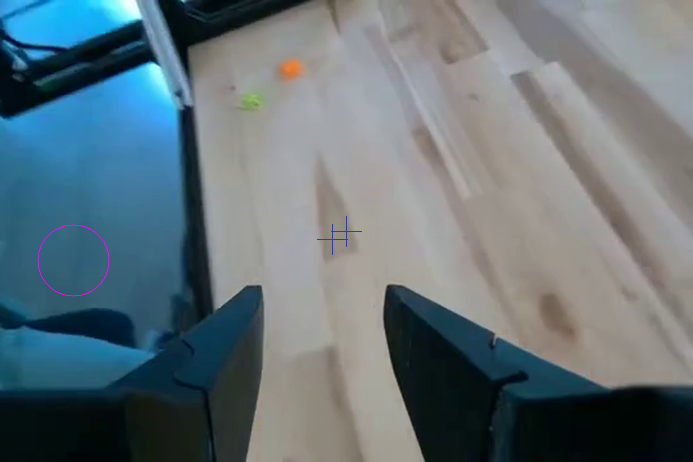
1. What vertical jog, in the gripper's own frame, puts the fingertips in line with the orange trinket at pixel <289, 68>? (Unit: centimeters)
Up 6.2 centimetres.
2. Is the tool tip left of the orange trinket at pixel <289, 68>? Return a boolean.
False
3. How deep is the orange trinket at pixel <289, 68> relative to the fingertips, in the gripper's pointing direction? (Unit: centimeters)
Approx. 41.8 centimetres.
